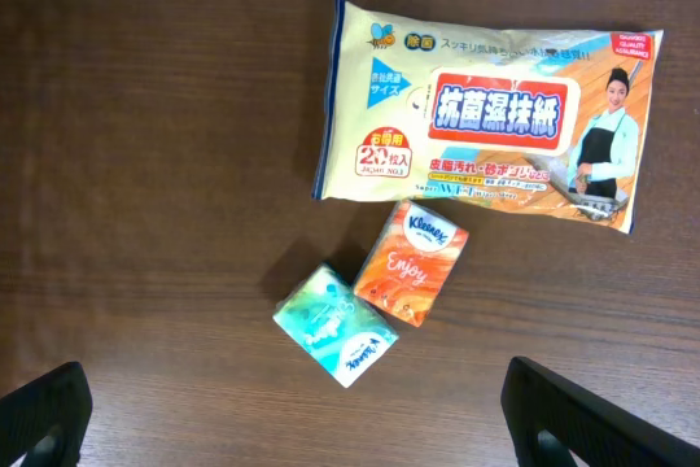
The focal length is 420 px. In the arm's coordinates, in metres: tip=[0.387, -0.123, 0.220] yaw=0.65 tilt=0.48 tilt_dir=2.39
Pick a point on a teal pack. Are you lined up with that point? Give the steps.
Teal pack: at (337, 328)
Going straight down, the gripper lands at: (323, 287)
Error right in the picture ~ 0.010 m
Error up in the picture ~ -0.028 m
Picture right, in the arm's axes = (cos(yaw), sin(yaw)) = (cos(0.65), sin(0.65)) = (0.796, 0.605)
Picture up, in the arm's axes = (-sin(yaw), cos(yaw)) = (-0.605, 0.796)
Move = error right * picture right + error up * picture up = 0.010 * (0.796, 0.605) + (-0.028) * (-0.605, 0.796) = (0.025, -0.016) m
New position = tip + move = (0.387, -0.123) + (0.025, -0.016) = (0.412, -0.139) m
Length of the move = sqrt(0.025**2 + (-0.016)**2) = 0.030 m
Lined up (within 0.02 m)? 0.030 >= 0.02, so no
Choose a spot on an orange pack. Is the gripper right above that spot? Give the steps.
Orange pack: at (411, 263)
Going straight down, the gripper lands at: (323, 287)
Error right in the picture ~ 0.060 m
Error up in the picture ~ 0.017 m
Picture right, in the arm's axes = (cos(yaw), sin(yaw)) = (cos(0.65), sin(0.65)) = (0.796, 0.605)
Picture up, in the arm's axes = (-sin(yaw), cos(yaw)) = (-0.605, 0.796)
Move = error right * picture right + error up * picture up = 0.060 * (0.796, 0.605) + 0.017 * (-0.605, 0.796) = (0.037, 0.050) m
New position = tip + move = (0.387, -0.123) + (0.037, 0.050) = (0.424, -0.073) m
Length of the move = sqrt(0.037**2 + 0.050**2) = 0.062 m
Lined up (within 0.02 m)? 0.062 >= 0.02, so no
